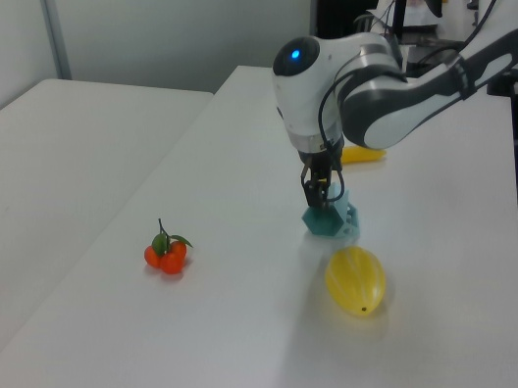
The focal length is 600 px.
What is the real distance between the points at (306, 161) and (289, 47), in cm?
21.8
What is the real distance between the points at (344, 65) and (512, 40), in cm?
21.1
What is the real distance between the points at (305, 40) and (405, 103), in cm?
16.7
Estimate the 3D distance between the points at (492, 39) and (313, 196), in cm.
37.5
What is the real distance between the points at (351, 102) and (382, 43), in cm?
11.1
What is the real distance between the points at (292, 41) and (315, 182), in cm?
25.9
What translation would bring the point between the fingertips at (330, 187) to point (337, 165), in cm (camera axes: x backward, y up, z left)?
0.1, 4.2, -1.5
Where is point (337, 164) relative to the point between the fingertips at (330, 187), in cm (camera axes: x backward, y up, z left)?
0.4, 4.4, -1.4
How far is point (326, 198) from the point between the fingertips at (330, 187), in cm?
6.8
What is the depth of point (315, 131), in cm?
91.6
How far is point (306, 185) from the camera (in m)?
1.019
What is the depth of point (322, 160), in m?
0.987
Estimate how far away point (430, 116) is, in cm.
81.3
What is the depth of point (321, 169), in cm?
101.0
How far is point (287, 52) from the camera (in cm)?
84.5
